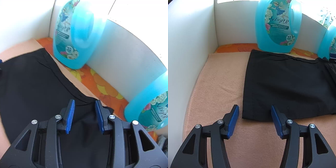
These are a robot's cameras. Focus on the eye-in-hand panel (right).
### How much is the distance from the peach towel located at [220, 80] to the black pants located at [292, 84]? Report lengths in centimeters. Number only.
16.4

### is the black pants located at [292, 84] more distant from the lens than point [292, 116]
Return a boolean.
true

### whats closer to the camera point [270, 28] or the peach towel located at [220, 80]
peach towel located at [220, 80]

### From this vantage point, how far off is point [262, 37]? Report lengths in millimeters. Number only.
239

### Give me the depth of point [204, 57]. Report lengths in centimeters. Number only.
21.1

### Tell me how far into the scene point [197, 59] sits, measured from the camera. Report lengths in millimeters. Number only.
174

